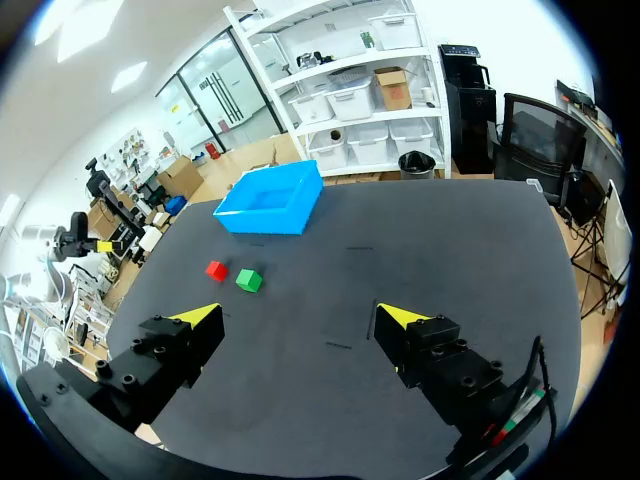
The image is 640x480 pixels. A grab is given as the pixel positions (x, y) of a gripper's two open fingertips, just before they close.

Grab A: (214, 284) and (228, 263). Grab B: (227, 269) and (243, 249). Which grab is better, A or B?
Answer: A

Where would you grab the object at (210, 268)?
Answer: [[211, 282], [227, 263]]

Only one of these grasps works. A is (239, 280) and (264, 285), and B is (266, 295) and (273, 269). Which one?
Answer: A

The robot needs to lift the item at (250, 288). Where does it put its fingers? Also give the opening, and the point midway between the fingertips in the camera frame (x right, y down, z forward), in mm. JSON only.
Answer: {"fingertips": [[243, 297], [258, 269]], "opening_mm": 60, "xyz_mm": [-104, 90, 369]}

